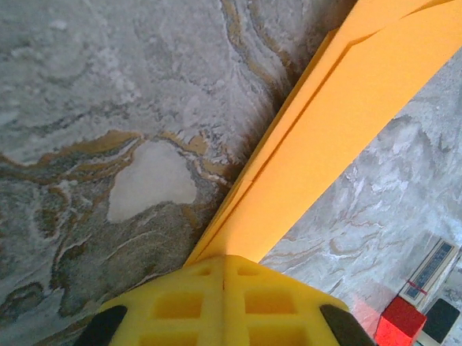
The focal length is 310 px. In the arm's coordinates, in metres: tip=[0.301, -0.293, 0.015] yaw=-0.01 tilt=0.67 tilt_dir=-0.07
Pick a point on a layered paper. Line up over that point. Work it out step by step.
Layered paper: pixel (339, 117)
Spot straight below the gripper: (217, 270)
Offset right in the image ≈ 0.041 m
Offset up in the image ≈ 0.041 m
Image right, in the arm's axes = (cos(yaw), sin(yaw)) = (cos(-0.01), sin(-0.01)) = (1.000, -0.010)
Image up, in the arm's axes = (-sin(yaw), cos(yaw)) = (0.010, 1.000)
Move = offset right * image right + offset up * image up = 0.041 * (1.000, -0.010) + 0.041 * (0.010, 1.000) = (0.041, 0.041) m
Goal = tip + move = (0.301, -0.293) + (0.041, 0.041) = (0.342, -0.252) m
Length of the move = sqrt(0.041^2 + 0.041^2) = 0.058 m
Already lined up (within 0.02 m)? 0.058 >= 0.02, so no
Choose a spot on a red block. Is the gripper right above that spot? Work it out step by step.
Red block: pixel (399, 322)
Spot straight below the gripper: (217, 270)
Offset right in the image ≈ 0.212 m
Offset up in the image ≈ -0.208 m
Image right, in the arm's axes = (cos(yaw), sin(yaw)) = (cos(-0.01), sin(-0.01)) = (1.000, -0.010)
Image up, in the arm's axes = (-sin(yaw), cos(yaw)) = (0.010, 1.000)
Move = offset right * image right + offset up * image up = 0.212 * (1.000, -0.010) + (-0.208) * (0.010, 1.000) = (0.210, -0.210) m
Goal = tip + move = (0.301, -0.293) + (0.210, -0.210) = (0.511, -0.503) m
Length of the move = sqrt(0.210^2 + (-0.210)^2) = 0.297 m
Lined up (within 0.02 m)? 0.297 >= 0.02, so no
